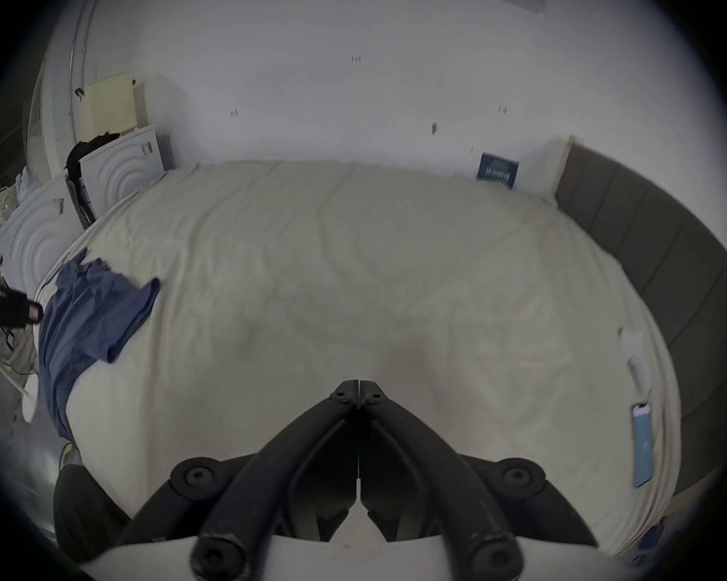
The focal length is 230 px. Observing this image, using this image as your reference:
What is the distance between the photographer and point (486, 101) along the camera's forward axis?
24.40 inches

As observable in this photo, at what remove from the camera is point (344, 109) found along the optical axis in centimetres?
77.3

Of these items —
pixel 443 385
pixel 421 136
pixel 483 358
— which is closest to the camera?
pixel 443 385

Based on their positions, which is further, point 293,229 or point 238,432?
point 293,229

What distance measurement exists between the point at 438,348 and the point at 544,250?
0.381 meters

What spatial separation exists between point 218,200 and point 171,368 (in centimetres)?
49.9

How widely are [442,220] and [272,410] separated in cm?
45.9

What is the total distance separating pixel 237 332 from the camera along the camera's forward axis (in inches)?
9.90

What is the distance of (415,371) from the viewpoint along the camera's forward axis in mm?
232

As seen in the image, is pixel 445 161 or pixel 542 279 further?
pixel 445 161

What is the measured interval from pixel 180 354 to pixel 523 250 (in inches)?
23.91

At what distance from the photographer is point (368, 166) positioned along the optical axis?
761 mm

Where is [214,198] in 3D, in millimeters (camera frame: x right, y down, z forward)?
(-423, -260, 533)

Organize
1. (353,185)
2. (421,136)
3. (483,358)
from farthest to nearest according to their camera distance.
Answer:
(421,136)
(353,185)
(483,358)

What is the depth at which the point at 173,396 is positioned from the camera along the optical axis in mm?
183

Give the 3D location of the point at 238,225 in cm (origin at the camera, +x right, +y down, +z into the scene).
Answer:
(-25.9, -13.4, 42.0)

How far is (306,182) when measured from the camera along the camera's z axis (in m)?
0.606

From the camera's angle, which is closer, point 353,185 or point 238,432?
point 238,432

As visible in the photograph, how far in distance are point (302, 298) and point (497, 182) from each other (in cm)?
93.8

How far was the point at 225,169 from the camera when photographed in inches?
30.00

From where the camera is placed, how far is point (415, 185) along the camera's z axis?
2.056 feet

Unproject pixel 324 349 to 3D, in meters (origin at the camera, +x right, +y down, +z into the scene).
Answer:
(-0.042, 0.065, 0.247)

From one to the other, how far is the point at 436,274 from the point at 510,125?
87.5cm
